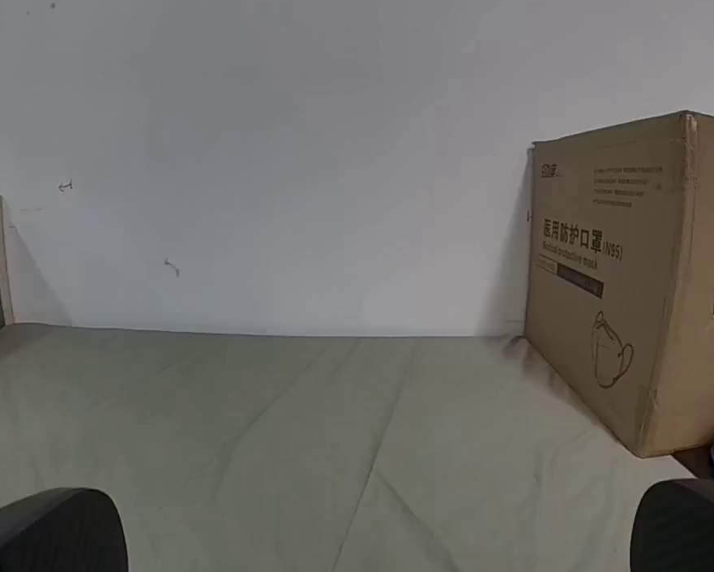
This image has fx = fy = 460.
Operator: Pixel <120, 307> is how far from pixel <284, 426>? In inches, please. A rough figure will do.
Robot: 29 in.
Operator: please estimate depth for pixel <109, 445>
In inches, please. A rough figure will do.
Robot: 24 in.
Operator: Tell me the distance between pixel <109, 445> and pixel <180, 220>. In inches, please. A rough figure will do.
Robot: 26 in.
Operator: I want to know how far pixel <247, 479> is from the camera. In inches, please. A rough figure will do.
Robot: 22 in.
